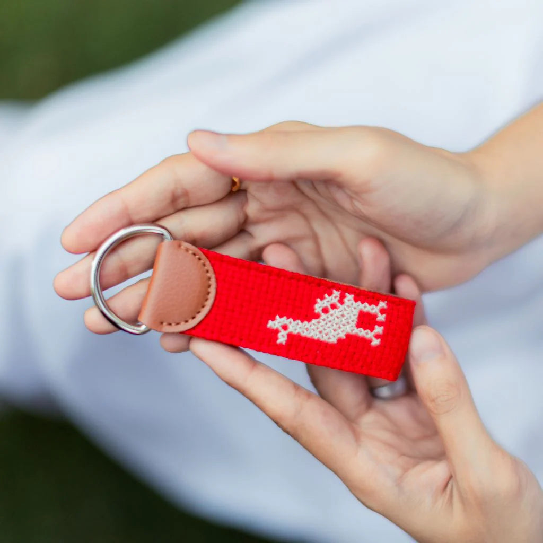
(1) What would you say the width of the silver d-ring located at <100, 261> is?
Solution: 4 centimeters
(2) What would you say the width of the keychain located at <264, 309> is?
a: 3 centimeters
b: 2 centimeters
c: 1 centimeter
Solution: a
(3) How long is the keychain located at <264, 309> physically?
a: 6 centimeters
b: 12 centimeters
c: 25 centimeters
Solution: b
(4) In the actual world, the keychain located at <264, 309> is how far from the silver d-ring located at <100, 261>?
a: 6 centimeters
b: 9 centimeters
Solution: a
